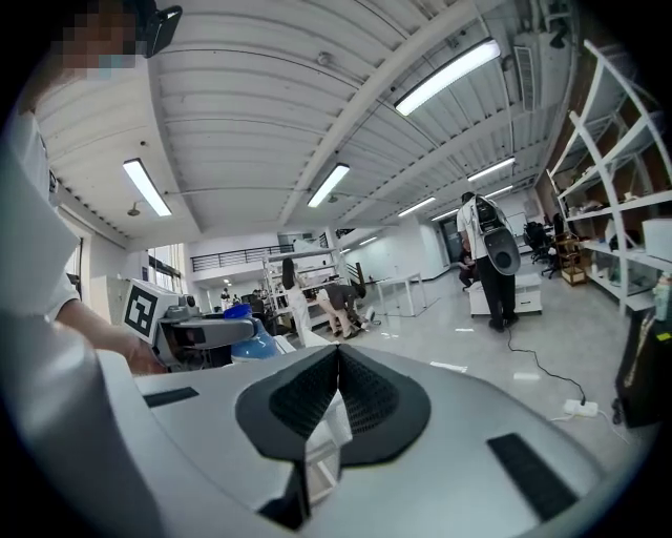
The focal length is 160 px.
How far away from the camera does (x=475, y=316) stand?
1896mm

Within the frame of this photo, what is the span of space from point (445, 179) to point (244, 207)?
196.87 inches

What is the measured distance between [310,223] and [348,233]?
1353 millimetres

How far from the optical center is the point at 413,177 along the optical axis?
287.0cm

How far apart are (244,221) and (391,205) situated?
420.2 centimetres

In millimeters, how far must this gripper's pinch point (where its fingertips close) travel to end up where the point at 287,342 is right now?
901

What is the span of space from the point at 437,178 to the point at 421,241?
198.5 centimetres

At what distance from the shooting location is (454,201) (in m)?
4.59

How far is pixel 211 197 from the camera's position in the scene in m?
2.15

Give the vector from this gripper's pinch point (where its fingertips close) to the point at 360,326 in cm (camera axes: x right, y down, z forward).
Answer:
(39.0, 104.5, 268.8)

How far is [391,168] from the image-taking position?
279.9cm

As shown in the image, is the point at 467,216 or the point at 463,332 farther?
the point at 463,332

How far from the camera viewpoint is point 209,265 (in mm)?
3838

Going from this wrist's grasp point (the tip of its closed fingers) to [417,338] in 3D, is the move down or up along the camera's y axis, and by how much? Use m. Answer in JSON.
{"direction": "down", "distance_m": 0.943}

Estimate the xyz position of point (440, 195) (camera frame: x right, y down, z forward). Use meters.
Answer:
(3.172, -2.232, 4.259)

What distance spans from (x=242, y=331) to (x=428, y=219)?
20.241 ft

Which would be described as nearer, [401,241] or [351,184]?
[351,184]

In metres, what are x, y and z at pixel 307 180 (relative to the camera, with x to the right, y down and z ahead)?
(-0.538, -1.421, 2.382)

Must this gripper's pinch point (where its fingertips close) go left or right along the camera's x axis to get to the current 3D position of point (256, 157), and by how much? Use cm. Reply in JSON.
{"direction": "left", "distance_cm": 113.3}

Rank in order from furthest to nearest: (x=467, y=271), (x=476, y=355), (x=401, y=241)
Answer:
(x=401, y=241) > (x=467, y=271) > (x=476, y=355)

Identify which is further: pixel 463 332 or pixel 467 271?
pixel 467 271

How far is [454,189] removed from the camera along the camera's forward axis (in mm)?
4005

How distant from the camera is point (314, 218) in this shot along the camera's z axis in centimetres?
445.4

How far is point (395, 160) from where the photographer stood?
255.0 centimetres

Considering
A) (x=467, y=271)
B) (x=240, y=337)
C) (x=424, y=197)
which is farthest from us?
(x=424, y=197)

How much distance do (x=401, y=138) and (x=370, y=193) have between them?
1775 mm

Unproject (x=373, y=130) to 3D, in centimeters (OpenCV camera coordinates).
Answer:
(46.8, -190.9, 179.4)
